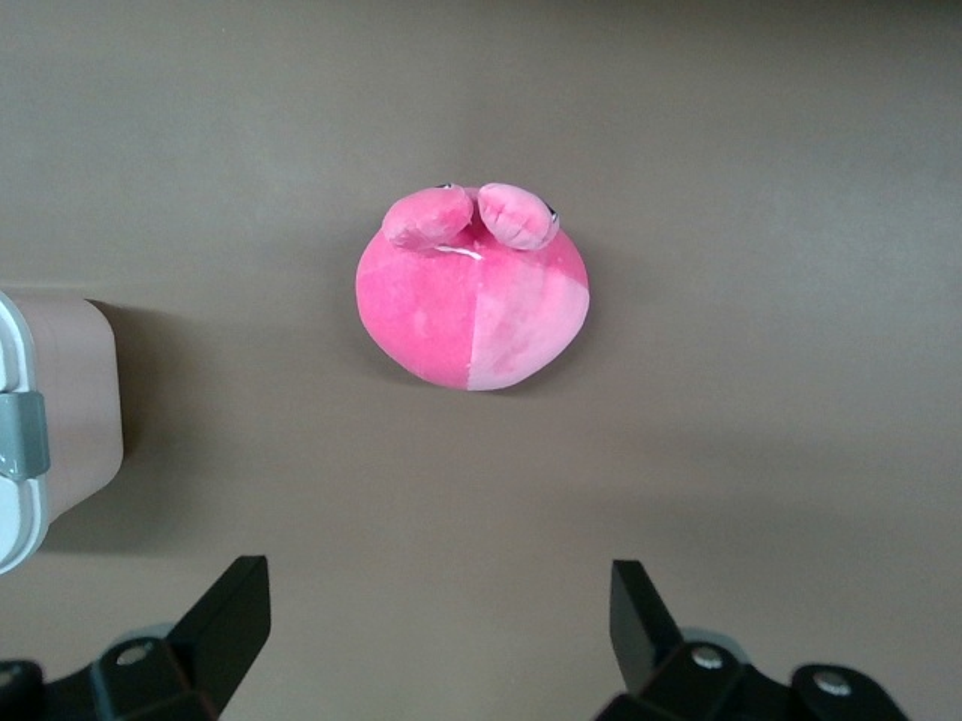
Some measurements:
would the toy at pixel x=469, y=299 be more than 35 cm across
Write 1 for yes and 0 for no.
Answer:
0
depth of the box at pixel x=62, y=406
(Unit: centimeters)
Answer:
Seen from the camera, the box at pixel x=62, y=406 lies at a depth of 43.4 cm.
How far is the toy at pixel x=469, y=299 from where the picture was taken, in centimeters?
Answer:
The estimated depth of the toy at pixel x=469, y=299 from the camera is 40.9 cm.
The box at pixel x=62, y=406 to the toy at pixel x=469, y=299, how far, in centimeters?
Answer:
The Euclidean distance from the box at pixel x=62, y=406 to the toy at pixel x=469, y=299 measures 31.8 cm.
